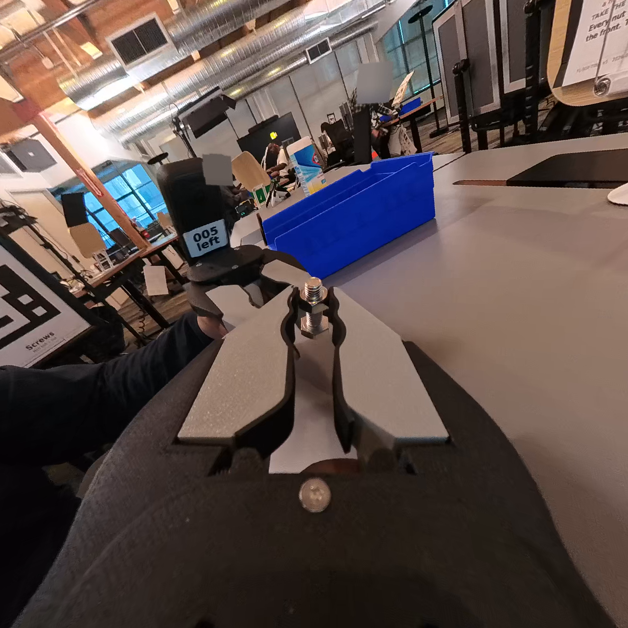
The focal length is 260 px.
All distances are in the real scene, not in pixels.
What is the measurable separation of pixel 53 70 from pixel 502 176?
224.22 inches

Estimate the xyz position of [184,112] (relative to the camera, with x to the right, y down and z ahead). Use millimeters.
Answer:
(-696, -1085, 1420)

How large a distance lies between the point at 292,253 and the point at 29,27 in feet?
17.149

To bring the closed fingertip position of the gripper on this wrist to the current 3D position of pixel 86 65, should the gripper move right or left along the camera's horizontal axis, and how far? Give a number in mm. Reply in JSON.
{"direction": "left", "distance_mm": 2756}

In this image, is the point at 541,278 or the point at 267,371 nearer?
the point at 267,371

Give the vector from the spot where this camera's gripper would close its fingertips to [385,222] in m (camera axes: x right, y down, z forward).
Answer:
(0.118, -0.136, 0.283)

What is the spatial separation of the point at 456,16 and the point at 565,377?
1.154 metres

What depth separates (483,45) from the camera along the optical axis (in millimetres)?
765

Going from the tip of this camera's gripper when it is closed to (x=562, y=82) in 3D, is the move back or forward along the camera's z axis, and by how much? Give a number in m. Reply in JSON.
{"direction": "forward", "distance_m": 0.114}

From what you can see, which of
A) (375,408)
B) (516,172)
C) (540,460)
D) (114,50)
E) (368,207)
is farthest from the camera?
(114,50)

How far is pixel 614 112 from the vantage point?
1511 mm

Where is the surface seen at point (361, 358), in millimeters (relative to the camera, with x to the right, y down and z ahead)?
(16, 15, 87)

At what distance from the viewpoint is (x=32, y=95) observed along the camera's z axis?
3566 mm

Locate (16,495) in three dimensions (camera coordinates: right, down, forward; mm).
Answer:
(-295, 180, 261)

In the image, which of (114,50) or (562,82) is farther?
(114,50)

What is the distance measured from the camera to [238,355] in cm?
8.7

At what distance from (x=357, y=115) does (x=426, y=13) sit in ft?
16.183

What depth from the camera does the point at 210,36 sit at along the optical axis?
3470 millimetres

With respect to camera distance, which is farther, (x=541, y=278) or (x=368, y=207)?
(x=368, y=207)

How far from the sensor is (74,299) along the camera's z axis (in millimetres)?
711

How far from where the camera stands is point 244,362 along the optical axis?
85 mm

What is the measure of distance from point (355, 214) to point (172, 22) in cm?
473.3

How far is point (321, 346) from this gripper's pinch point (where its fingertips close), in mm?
167

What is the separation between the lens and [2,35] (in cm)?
294.9

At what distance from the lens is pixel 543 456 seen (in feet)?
0.484

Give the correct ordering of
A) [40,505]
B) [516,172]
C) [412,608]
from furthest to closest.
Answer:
[516,172], [40,505], [412,608]

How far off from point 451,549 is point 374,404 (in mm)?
32
